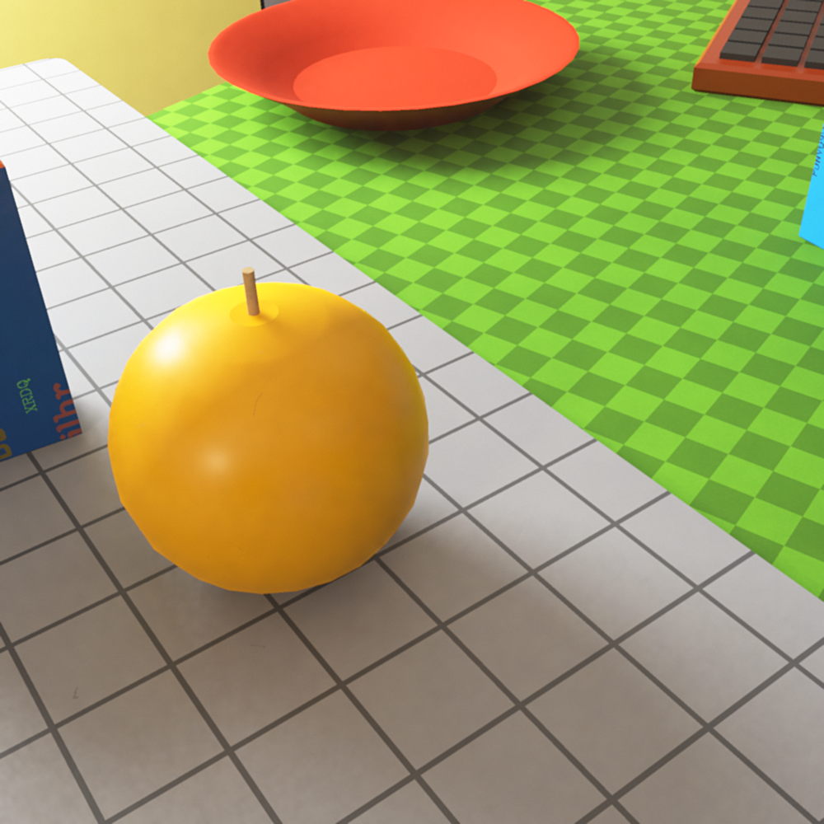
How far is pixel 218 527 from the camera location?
0.205 meters

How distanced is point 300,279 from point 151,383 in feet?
0.498

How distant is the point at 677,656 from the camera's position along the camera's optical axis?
224mm

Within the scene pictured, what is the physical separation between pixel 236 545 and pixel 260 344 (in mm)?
40

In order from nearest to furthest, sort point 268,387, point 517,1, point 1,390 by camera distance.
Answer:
1. point 268,387
2. point 1,390
3. point 517,1

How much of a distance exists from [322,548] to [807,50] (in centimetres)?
39.7

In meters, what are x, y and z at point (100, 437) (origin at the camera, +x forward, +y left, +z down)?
(0.290, 0.087, 0.007)

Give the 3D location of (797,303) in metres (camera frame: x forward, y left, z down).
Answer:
(0.339, -0.126, -0.036)

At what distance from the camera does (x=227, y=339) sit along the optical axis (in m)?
0.209

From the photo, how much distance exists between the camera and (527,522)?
258mm

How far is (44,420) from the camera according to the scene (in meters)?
0.282

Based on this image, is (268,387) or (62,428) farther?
(62,428)

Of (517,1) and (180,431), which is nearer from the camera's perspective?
(180,431)

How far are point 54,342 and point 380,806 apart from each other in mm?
148

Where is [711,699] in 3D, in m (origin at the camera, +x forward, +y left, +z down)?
(0.215, -0.062, 0.060)

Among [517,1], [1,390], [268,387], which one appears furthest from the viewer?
[517,1]

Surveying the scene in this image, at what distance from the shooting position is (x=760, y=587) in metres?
0.239

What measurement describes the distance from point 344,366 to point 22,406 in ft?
0.370

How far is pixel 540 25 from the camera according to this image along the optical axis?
0.512m

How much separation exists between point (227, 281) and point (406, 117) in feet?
0.428

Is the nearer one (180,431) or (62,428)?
(180,431)

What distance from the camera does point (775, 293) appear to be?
0.345 m

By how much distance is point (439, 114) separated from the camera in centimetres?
44.3
